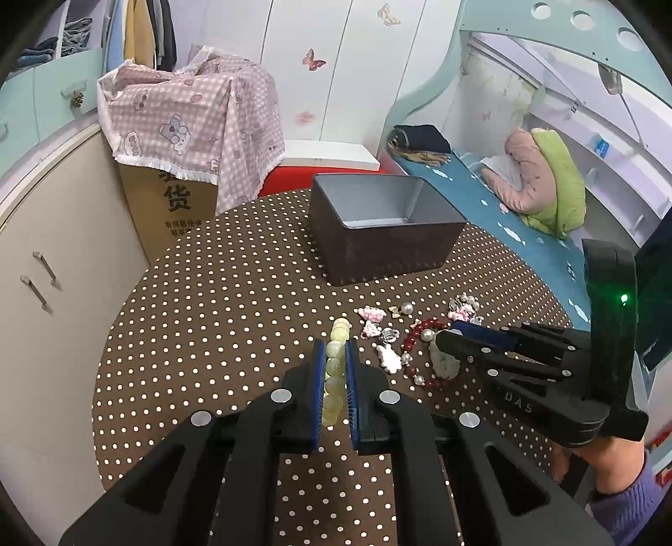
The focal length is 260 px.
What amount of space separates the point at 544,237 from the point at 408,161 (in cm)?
90.3

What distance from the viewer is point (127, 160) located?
0.532 meters

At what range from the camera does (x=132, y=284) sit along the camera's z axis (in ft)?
2.664

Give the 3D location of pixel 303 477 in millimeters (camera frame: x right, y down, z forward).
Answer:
(-22, 127, 134)

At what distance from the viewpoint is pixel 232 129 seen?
1.898ft

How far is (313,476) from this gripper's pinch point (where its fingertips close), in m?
0.094

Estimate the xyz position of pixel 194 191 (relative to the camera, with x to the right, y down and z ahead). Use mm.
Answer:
(-480, -305, 749)

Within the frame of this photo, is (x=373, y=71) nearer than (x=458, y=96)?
Yes

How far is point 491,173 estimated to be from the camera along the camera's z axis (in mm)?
1297

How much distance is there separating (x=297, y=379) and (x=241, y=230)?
0.232m

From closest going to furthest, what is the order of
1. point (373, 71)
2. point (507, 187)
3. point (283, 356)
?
point (283, 356), point (373, 71), point (507, 187)

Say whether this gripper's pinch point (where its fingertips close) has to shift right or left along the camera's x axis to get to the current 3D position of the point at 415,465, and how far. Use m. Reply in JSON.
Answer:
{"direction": "right", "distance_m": 0.018}

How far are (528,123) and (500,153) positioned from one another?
15.38 inches

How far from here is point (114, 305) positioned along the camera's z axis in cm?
67.0

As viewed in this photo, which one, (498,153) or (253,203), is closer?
(253,203)

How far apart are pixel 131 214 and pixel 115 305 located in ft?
1.127

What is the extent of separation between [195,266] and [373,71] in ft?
4.942

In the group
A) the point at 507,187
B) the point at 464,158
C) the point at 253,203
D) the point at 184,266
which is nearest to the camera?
the point at 184,266

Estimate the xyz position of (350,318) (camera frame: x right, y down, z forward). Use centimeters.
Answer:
(1.2, 3.2, 22.6)

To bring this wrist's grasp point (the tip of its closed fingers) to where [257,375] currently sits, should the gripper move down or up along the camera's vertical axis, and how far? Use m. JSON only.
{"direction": "down", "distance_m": 0.034}

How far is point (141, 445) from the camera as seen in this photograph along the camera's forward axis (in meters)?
0.117

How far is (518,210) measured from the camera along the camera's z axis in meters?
1.152

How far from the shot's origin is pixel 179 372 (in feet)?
0.537

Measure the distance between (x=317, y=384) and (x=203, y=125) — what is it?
2.426ft

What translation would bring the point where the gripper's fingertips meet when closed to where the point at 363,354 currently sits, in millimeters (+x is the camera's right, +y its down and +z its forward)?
(22, 24, 74)

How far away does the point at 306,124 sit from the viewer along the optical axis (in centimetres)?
131.7

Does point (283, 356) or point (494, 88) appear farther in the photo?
point (494, 88)
